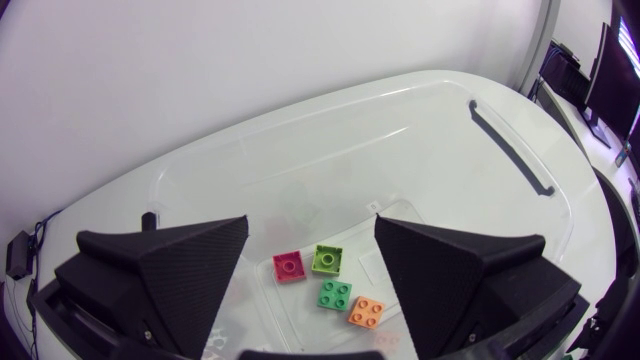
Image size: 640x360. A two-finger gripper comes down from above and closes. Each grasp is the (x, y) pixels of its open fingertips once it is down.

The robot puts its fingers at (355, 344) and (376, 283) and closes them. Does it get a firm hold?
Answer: Yes

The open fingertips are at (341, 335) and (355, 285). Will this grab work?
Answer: No

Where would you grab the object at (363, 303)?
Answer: [[356, 338], [370, 288]]

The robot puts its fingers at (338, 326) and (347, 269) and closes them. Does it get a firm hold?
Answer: No

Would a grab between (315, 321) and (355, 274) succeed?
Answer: Yes

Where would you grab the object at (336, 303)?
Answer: [[313, 314], [352, 278]]

